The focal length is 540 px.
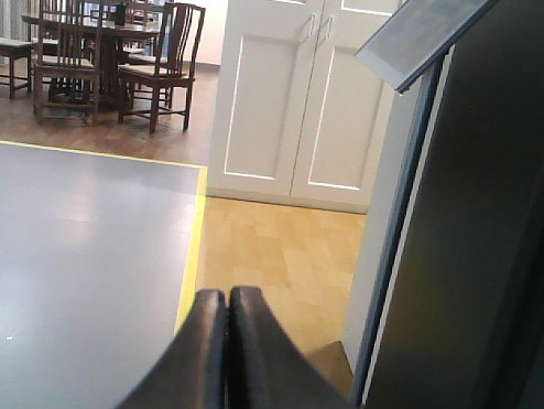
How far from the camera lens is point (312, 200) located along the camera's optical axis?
3.198 meters

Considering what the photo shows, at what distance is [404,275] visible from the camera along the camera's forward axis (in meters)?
1.303

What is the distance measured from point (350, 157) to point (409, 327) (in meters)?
1.978

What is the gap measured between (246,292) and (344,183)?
10.169 feet

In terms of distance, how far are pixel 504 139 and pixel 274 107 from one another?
2163 millimetres

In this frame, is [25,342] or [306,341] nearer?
[25,342]

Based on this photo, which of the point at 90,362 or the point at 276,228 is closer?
the point at 90,362

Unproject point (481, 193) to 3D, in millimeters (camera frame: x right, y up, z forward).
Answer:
(361, 20, 981)

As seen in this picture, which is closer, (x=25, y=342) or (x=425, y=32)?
(x=425, y=32)

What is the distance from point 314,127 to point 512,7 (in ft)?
7.005

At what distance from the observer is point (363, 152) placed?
3.134m

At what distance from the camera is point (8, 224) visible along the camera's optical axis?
2350mm

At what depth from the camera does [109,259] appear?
2.185 meters

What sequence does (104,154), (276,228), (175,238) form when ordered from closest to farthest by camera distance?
(175,238), (276,228), (104,154)

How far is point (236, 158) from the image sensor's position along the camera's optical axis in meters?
3.099

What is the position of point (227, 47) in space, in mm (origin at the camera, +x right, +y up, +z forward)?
(-234, 826, 2859)

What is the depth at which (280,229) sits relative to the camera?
2812mm

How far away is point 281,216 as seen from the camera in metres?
2.997

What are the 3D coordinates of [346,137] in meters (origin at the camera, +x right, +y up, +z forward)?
(0.415, 0.378, 3.094)

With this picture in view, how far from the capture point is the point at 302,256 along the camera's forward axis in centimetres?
253.3

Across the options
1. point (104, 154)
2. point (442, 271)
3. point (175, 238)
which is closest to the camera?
point (442, 271)

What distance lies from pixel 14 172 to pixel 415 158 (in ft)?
8.917

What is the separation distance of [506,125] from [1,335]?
1.486 m
